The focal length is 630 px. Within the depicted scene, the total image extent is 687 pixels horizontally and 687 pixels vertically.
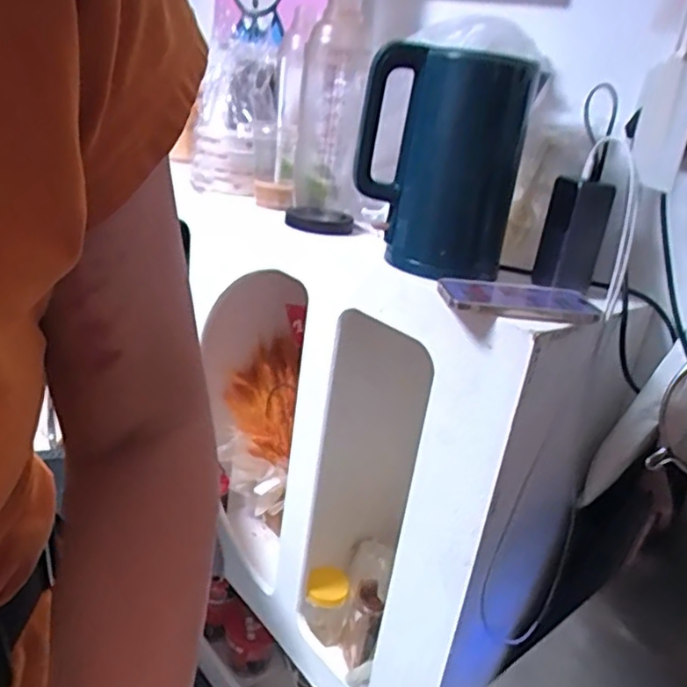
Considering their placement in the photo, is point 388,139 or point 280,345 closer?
point 388,139

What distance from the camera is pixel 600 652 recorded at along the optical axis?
748mm

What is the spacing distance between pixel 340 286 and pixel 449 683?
1.768 ft

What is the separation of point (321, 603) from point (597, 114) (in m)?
0.816

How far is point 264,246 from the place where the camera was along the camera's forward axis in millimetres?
950

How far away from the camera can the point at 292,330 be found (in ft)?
3.982

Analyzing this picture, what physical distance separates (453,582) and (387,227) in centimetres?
43.0

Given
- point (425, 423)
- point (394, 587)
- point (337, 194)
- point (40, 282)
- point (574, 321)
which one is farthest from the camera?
point (337, 194)

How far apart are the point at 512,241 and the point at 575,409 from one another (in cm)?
23.9

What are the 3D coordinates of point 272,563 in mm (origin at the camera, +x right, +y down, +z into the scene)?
(-123, 383, 1092)

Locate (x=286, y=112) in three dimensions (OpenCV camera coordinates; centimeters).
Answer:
(-8.9, -36.3, 98.3)

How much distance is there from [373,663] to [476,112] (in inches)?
29.15

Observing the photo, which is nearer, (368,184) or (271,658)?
(368,184)

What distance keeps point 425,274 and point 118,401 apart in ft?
1.684

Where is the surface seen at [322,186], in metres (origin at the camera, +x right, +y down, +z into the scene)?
(-0.031, -0.237, 0.947)

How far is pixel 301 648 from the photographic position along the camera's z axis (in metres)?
1.034

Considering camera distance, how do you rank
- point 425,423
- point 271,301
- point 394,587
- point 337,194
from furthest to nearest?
point 271,301 > point 337,194 > point 394,587 > point 425,423

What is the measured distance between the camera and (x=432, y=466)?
2.423 feet

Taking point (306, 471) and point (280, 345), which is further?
point (280, 345)

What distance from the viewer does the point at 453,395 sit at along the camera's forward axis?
2.287ft

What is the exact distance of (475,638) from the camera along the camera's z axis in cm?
80.2

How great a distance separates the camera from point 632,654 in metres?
0.714

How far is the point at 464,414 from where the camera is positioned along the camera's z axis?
2.271 ft
